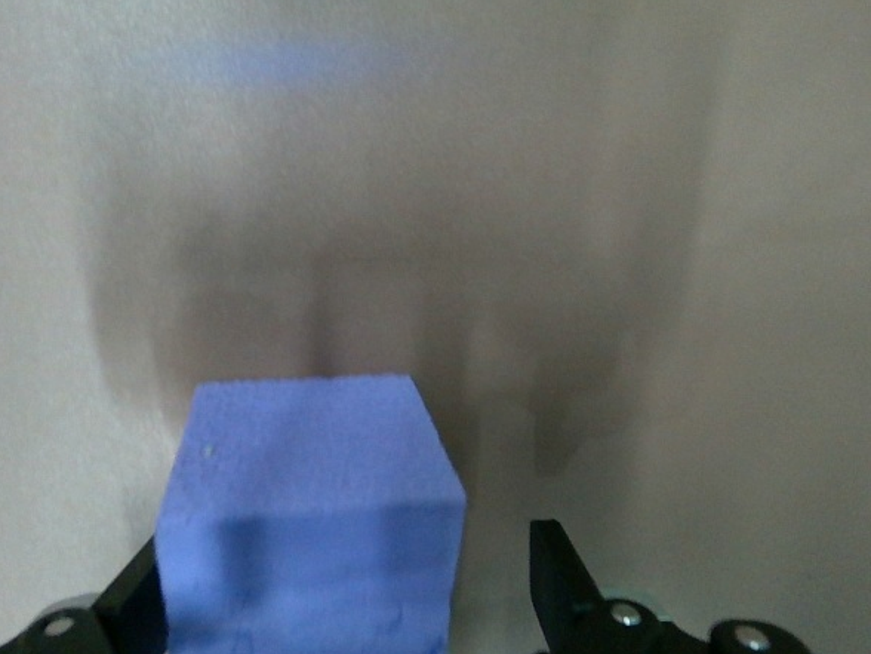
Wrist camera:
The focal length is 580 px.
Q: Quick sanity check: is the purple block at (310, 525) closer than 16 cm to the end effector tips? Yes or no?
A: yes
